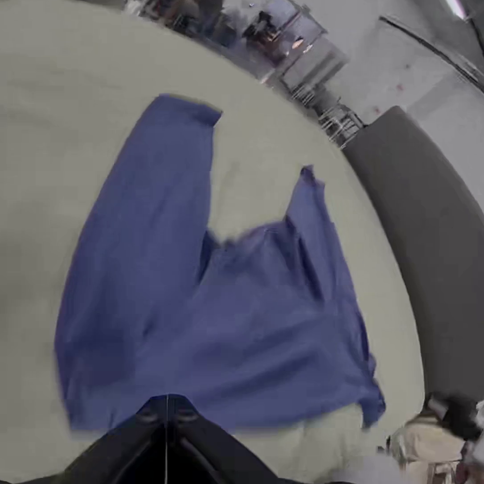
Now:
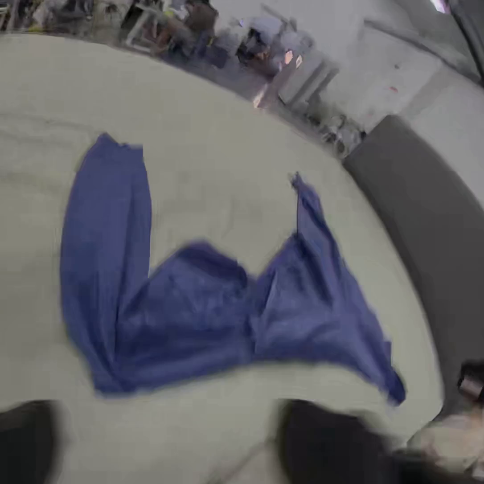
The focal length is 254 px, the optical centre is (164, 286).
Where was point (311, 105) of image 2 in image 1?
[316, 94]
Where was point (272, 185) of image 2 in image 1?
[276, 158]
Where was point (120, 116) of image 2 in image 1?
[125, 73]
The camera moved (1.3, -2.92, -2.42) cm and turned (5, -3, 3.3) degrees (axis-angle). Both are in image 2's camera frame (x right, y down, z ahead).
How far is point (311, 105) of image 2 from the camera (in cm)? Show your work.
Same point in image 1: (316, 94)
Lens distortion: too large to triangulate
Depth by eye ≈ 453.0 cm
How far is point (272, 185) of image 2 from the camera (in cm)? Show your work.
Same point in image 1: (276, 158)
Lens distortion: too large to triangulate
Depth by eye ≈ 55.3 cm
